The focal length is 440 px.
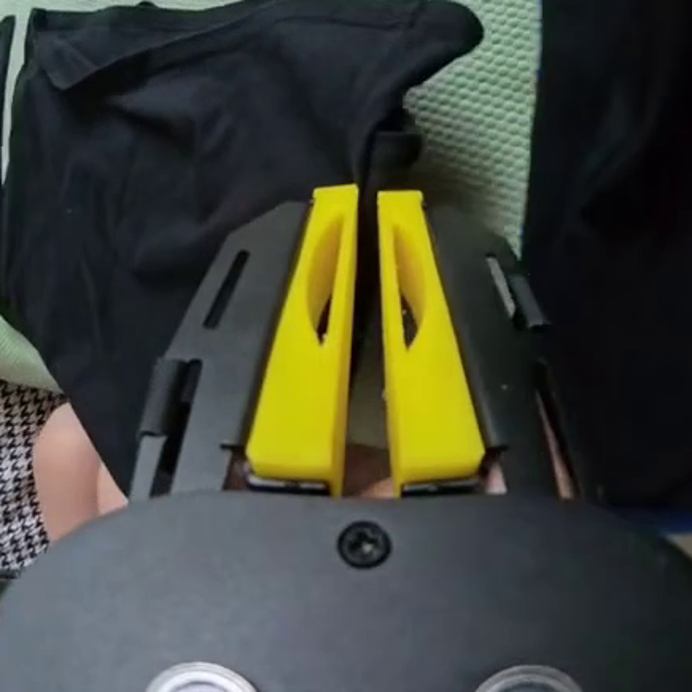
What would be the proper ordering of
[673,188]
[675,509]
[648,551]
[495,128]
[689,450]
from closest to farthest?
1. [648,551]
2. [673,188]
3. [689,450]
4. [675,509]
5. [495,128]

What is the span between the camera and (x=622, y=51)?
0.289 ft

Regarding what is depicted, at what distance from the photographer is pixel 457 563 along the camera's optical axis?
0.05 meters

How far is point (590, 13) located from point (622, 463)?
144mm

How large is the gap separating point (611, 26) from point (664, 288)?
0.08 metres

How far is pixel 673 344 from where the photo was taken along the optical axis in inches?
4.38

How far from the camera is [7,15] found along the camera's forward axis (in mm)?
411

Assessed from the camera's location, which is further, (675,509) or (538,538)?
(675,509)

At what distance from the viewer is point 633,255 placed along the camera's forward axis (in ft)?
0.36

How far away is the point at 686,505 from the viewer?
130 mm

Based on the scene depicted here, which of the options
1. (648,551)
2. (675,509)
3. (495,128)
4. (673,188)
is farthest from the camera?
(495,128)

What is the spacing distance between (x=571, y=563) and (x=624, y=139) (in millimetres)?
105

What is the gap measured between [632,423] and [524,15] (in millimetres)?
227

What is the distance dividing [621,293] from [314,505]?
108 millimetres

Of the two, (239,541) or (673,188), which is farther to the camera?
(673,188)

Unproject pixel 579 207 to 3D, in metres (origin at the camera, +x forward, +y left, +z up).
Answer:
(0.113, -0.069, 0.037)

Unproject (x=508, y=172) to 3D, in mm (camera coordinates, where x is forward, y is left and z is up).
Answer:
(223, -92, 94)

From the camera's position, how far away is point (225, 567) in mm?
54

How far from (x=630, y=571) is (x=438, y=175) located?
9.10 inches

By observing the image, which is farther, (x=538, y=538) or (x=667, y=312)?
(x=667, y=312)

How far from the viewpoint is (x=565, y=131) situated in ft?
0.38

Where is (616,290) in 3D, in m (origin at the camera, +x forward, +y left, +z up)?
(0.116, -0.079, 0.012)

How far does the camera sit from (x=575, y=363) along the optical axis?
126 mm
